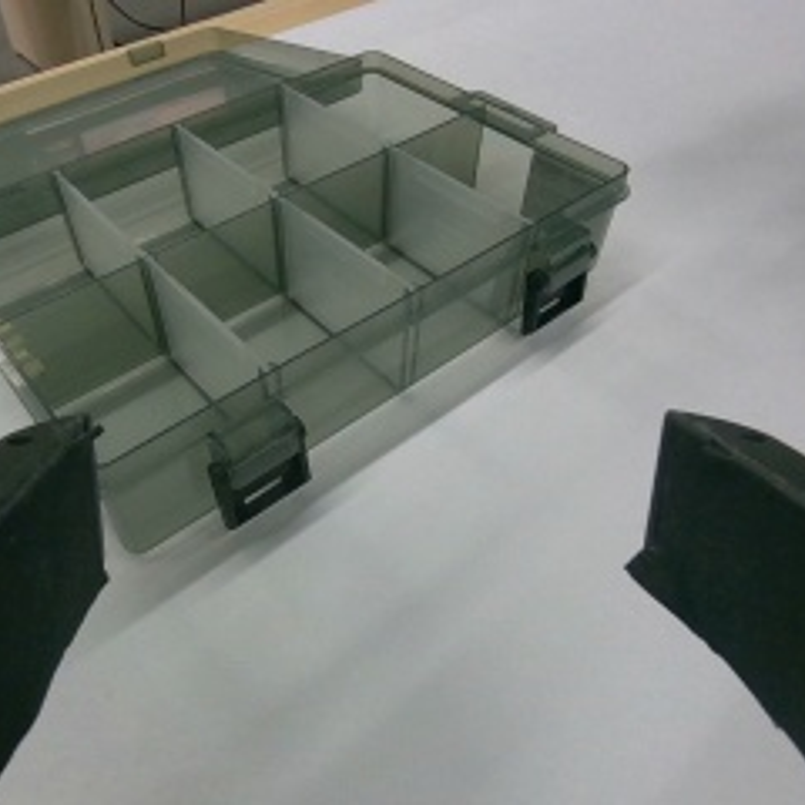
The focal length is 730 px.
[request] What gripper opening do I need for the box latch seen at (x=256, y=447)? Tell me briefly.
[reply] About 2.6 centimetres, judging by the image.
